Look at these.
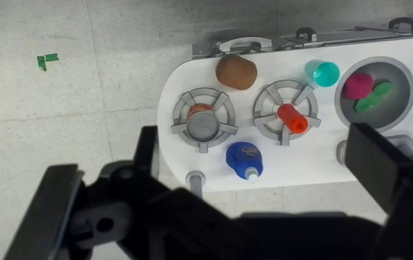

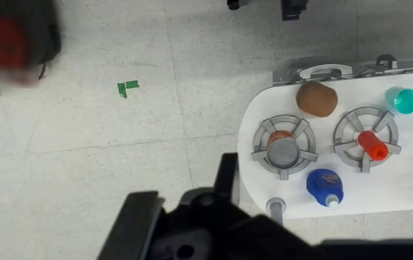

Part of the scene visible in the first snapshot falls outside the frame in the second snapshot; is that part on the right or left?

Right

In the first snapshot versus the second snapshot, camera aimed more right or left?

Right

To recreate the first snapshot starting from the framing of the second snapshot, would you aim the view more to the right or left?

Right

